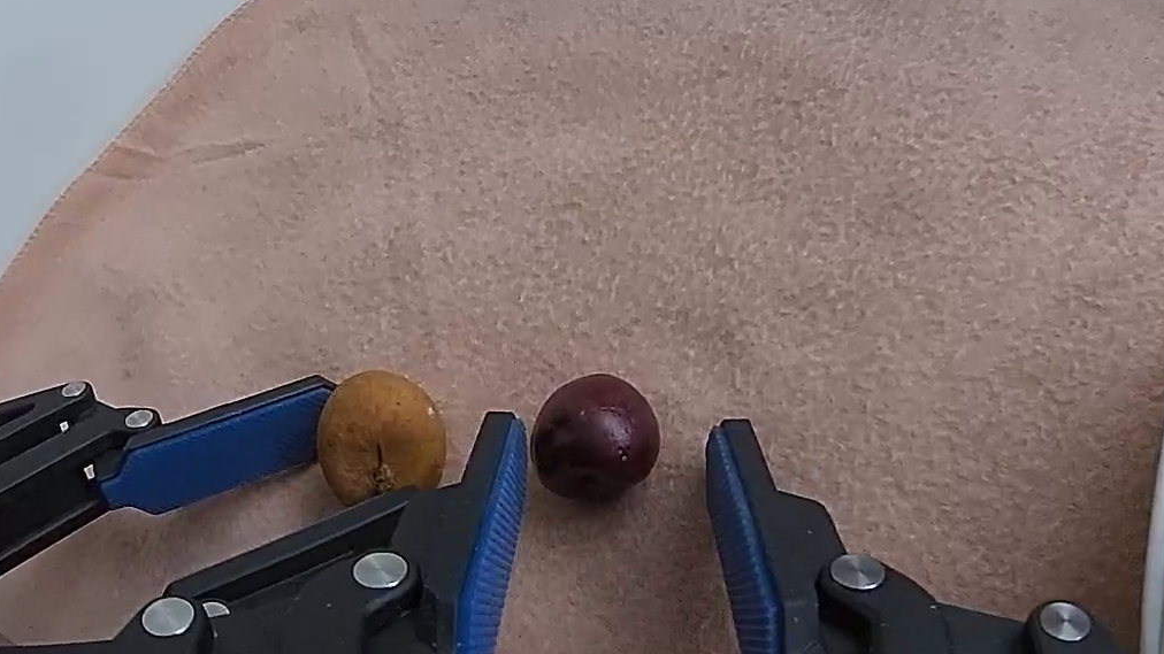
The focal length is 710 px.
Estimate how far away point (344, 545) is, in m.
0.104
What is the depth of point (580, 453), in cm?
11.9
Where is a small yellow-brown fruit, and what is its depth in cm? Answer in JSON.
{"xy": [383, 426], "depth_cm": 12.6}
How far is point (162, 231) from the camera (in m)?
0.212
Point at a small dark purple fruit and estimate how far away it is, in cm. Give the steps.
Position in the image: (594, 432)
Opposite edges: (536, 467), (653, 409)
Size in the image = sqrt((653 - 536)^2 + (467 - 409)^2) = 131 px
Physical size ≈ 2.3 cm
Depth = focal length * physical size / size in the image = 710 * 2.3 / 131 = 12.5 cm
